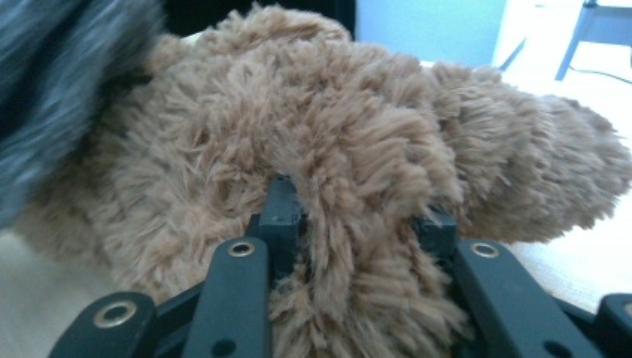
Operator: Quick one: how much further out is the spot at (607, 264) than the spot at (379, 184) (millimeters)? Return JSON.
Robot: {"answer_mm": 90}
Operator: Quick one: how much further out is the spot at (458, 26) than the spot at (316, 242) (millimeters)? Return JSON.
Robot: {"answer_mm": 1463}
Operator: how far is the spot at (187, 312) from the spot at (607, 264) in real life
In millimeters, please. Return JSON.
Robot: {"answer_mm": 206}
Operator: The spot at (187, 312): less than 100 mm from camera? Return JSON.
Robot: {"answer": true}
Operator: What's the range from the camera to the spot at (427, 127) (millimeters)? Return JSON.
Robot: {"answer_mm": 82}
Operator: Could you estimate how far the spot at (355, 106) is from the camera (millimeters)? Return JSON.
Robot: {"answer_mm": 84}
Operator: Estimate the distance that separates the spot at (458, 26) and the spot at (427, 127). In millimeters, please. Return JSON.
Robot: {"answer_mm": 1750}
